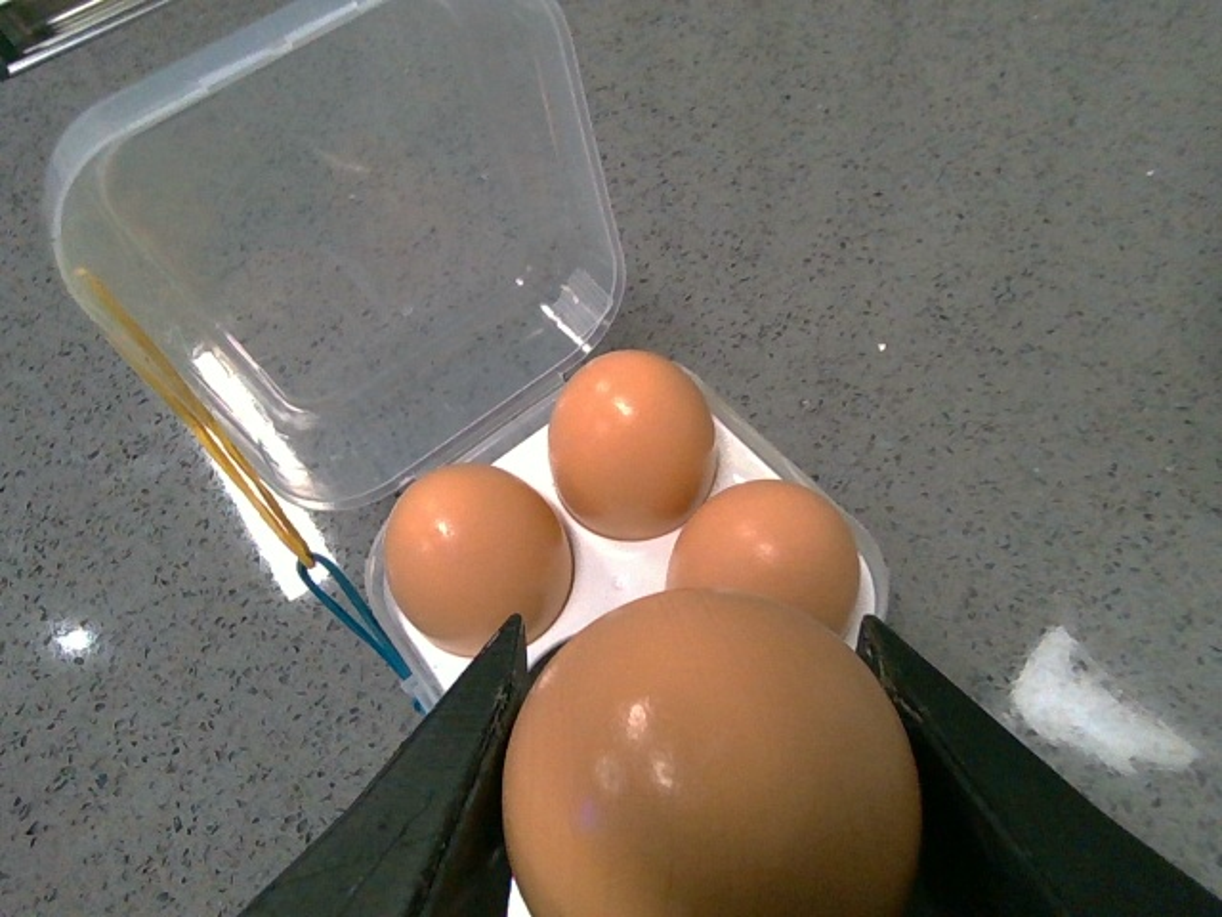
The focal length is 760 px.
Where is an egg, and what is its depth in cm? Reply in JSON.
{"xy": [711, 759], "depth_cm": 6.5}
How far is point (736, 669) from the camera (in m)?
0.070
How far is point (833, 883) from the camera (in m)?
0.062
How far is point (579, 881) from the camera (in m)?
0.065
